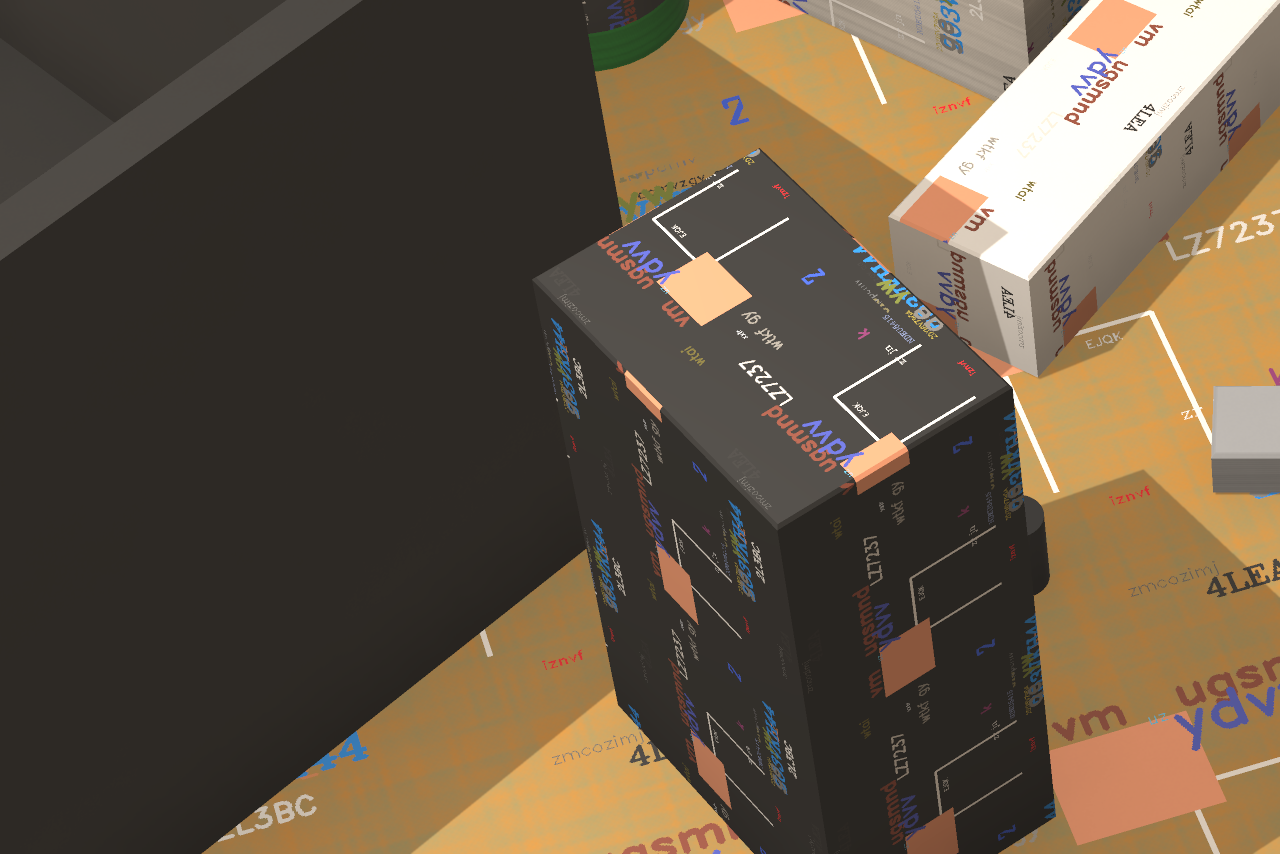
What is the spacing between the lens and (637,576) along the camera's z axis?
121.2cm

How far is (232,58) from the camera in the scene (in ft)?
3.729

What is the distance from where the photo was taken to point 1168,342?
1.342m

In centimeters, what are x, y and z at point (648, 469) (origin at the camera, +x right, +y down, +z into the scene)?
(0.2, 1.0, 116.3)

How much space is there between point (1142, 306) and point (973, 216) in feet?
0.188

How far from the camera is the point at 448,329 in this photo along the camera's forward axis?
1.229m

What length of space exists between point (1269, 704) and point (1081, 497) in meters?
0.084

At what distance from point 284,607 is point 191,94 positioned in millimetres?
162

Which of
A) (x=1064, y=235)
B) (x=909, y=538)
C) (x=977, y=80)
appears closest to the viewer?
(x=909, y=538)

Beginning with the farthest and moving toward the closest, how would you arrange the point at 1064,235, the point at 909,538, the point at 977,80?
1. the point at 977,80
2. the point at 1064,235
3. the point at 909,538

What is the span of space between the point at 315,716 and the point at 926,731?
0.561 feet

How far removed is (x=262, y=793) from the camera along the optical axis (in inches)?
50.14

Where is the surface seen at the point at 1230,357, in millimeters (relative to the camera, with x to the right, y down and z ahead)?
(155, -18, 1336)

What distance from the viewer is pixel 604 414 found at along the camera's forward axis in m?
1.170

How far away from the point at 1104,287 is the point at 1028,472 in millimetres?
62

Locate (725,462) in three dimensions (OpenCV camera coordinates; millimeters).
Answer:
(19, 8, 1120)

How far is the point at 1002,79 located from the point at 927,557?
0.284 m

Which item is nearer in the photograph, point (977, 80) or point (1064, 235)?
point (1064, 235)

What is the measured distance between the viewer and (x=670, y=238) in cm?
116.7

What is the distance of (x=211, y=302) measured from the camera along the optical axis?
1.161 m

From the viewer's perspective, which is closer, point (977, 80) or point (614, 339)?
point (614, 339)

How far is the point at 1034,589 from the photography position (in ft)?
4.227
